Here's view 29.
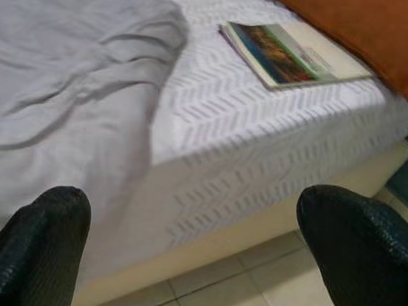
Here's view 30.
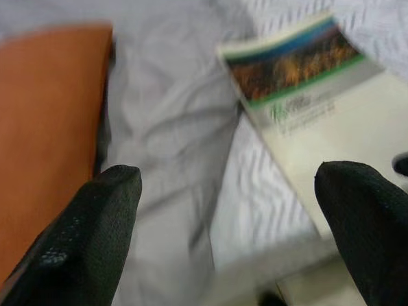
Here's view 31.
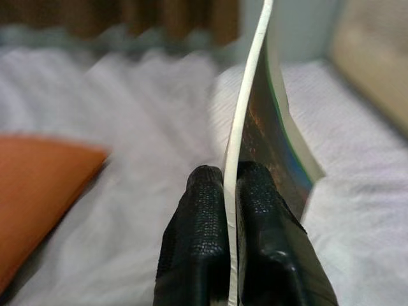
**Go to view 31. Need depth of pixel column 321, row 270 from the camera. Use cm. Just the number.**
6.2

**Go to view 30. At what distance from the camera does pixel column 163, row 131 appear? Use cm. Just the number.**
31.3

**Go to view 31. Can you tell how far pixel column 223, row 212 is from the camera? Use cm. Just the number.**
6.7

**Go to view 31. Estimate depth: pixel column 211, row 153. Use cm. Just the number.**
54.6

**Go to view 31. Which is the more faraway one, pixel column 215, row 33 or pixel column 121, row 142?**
pixel column 215, row 33

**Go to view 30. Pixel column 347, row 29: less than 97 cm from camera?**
yep

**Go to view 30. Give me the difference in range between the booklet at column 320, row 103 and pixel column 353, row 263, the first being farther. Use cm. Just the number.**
29.1

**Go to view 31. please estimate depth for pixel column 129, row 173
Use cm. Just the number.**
50.1

